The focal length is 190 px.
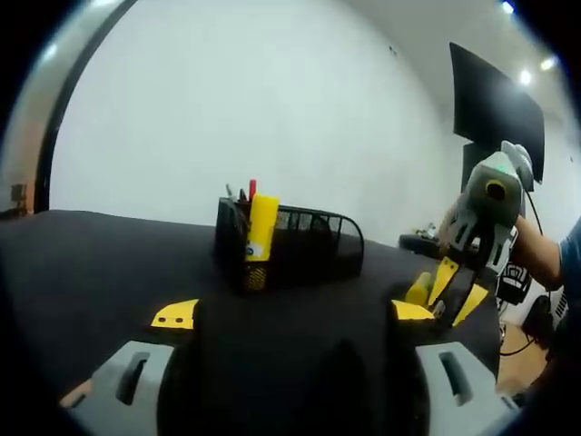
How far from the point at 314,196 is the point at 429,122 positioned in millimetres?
1517

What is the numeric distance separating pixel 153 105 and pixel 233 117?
27.6 centimetres

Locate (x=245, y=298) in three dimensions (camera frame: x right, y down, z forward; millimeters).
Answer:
(-55, 87, 197)

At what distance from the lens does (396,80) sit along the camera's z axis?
39.61 inches

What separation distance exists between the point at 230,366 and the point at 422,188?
1.633 meters

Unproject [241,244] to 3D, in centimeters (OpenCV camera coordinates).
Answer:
(-6.2, 2.9, 21.6)

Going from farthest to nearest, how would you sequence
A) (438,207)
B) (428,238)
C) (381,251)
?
(438,207) → (428,238) → (381,251)

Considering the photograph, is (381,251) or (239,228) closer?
(239,228)

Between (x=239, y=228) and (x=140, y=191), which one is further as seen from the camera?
(x=140, y=191)

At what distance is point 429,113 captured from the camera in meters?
1.298

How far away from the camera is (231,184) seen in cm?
58.9

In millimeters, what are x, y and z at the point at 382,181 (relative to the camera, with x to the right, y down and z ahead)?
(497, -217, 1005)

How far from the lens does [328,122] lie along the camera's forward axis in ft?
2.465

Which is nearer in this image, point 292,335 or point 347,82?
point 292,335

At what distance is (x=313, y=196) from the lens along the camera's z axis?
0.772 meters

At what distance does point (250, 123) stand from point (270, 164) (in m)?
0.164

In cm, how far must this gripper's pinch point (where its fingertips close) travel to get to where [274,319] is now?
6.4

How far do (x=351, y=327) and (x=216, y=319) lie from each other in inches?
5.08

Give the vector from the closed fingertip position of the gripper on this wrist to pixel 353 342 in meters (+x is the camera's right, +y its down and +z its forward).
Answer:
(0.054, 0.058, 0.015)

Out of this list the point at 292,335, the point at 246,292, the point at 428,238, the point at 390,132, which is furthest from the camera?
the point at 428,238

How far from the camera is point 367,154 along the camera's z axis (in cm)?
90.5

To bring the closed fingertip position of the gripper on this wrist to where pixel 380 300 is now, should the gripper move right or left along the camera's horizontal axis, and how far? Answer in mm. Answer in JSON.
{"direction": "right", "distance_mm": 120}

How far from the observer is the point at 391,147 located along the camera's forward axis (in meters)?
1.020

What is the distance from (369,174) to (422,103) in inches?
45.05

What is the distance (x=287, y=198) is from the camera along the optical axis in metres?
0.712

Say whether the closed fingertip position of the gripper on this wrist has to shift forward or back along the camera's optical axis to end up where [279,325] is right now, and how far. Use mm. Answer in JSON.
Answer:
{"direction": "forward", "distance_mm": 33}

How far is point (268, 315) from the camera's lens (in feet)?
0.564
